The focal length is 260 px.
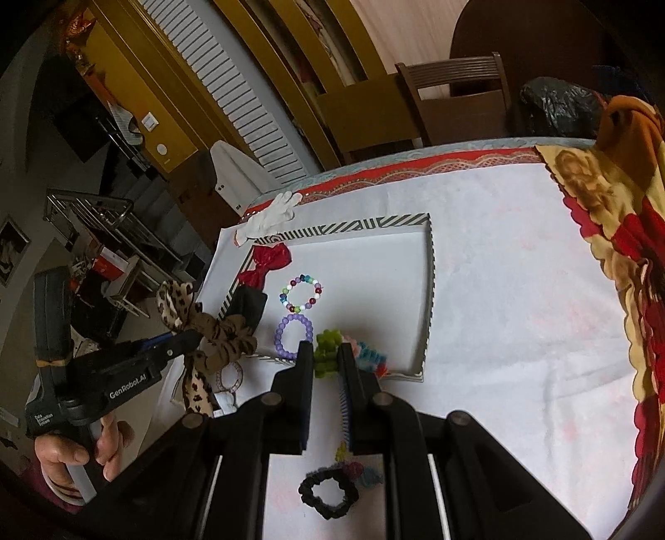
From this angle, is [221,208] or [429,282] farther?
[221,208]

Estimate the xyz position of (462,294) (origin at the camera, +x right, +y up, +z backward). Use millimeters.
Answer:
(174, -12, -279)

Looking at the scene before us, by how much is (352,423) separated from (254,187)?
109.2 cm

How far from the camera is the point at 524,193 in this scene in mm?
305

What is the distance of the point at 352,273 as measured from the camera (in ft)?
1.223

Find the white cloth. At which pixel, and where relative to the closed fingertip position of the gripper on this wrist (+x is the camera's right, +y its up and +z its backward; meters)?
[520,312], offset (0.231, 0.004, -0.100)

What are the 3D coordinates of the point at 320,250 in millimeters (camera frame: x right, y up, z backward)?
(-2, 58, -434)

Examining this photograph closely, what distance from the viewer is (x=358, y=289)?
35.2 cm

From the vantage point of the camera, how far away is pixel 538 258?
246 millimetres

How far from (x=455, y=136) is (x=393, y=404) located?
94.1 cm

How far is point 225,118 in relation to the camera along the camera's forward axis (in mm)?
909

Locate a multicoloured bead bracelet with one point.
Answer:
[301,293]

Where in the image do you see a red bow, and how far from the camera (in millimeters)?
(266, 264), 452 millimeters

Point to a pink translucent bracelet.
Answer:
(229, 376)

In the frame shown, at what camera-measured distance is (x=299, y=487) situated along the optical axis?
0.218 m

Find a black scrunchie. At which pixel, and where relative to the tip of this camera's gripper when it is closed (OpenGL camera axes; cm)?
(328,494), offset (0.7, -19.1, -7.6)

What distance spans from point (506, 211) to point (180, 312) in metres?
0.451

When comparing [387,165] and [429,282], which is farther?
[387,165]

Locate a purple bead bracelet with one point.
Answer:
(291,337)

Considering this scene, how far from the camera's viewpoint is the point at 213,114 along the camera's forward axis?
87.8 centimetres

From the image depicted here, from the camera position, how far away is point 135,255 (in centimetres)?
209.6

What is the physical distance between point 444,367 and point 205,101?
124.6 centimetres

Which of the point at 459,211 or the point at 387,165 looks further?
the point at 387,165
